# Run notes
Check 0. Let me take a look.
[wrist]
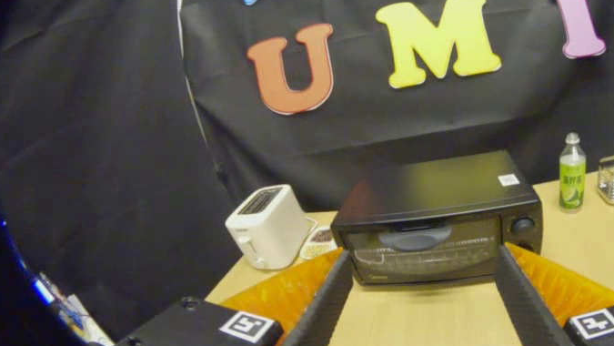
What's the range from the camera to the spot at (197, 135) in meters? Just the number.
1.095
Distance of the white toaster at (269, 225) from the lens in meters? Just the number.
0.666
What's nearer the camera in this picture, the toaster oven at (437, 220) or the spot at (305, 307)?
spot at (305, 307)
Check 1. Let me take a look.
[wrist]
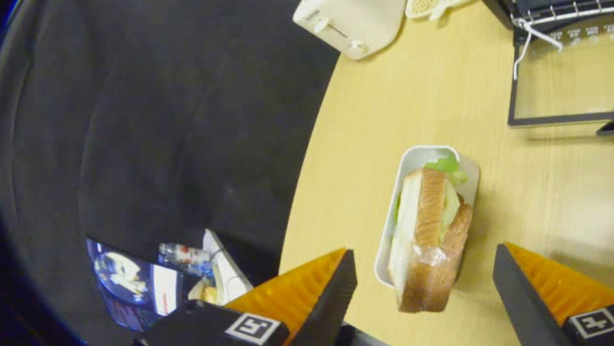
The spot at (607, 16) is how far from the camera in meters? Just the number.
0.127
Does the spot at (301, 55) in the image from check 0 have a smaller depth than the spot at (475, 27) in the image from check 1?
No
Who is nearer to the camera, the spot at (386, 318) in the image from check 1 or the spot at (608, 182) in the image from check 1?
spot at (608, 182) in the image from check 1
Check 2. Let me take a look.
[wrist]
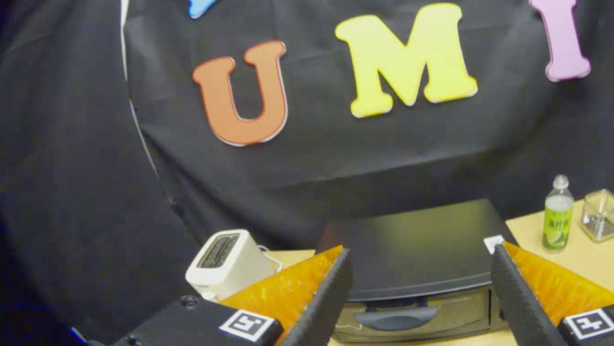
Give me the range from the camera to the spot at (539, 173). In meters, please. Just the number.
0.656
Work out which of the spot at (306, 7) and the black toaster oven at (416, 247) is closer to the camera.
black toaster oven at (416, 247)
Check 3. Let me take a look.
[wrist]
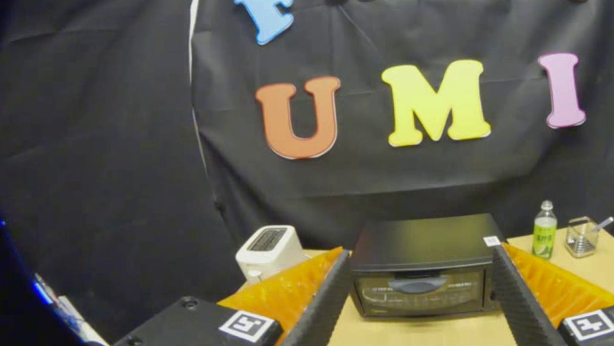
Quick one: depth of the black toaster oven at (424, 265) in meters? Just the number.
0.510
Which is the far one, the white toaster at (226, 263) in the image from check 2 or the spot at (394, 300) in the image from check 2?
white toaster at (226, 263) in the image from check 2
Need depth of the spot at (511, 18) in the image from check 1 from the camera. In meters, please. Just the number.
0.212
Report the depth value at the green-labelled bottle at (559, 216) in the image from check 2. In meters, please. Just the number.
0.401
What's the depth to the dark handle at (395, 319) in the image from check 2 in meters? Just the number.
0.327
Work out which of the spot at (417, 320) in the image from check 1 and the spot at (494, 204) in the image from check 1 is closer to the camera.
spot at (494, 204) in the image from check 1
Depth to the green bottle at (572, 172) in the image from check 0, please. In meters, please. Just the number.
0.424
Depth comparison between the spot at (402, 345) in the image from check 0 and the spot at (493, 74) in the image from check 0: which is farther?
spot at (493, 74) in the image from check 0
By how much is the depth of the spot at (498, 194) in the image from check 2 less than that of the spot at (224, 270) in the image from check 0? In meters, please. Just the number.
0.455
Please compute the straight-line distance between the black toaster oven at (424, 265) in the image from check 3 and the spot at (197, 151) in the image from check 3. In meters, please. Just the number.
0.954
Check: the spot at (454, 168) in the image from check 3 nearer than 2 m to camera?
Yes
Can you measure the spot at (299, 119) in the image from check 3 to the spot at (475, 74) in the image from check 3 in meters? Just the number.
0.623
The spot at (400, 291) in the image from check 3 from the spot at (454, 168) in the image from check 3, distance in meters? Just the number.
0.576
